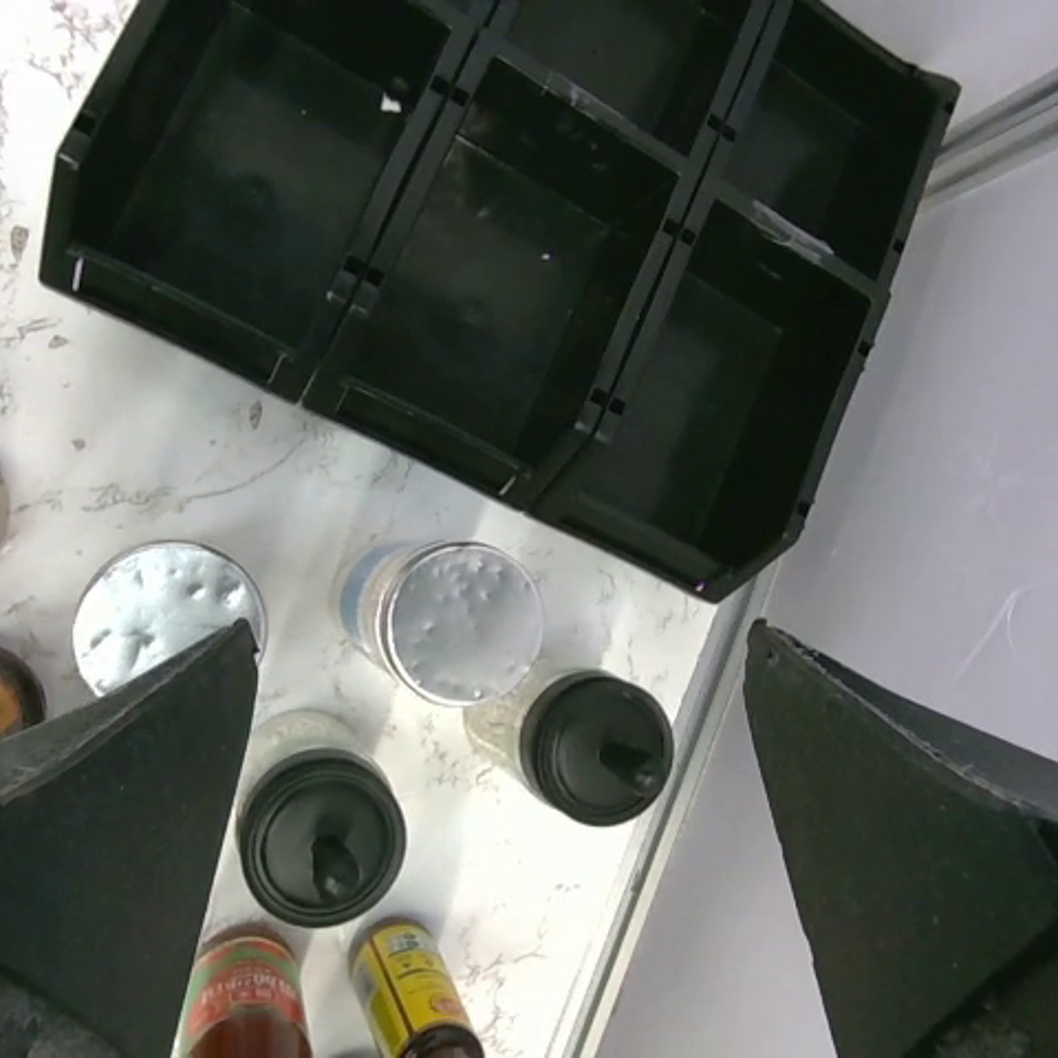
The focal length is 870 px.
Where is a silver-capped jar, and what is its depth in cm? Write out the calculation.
Location: (448, 616)
Opposite edges: (440, 543), (440, 702)
Size in pixels = 702 - 543 = 159 px
Actual size ≈ 5.4 cm
Depth = focal length * actual size / size in pixels = 870 * 5.4 / 159 = 29.5 cm
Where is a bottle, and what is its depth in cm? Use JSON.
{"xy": [241, 997], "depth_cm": 34.5}
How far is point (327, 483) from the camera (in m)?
0.43
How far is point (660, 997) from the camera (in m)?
0.49
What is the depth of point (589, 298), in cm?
45.3
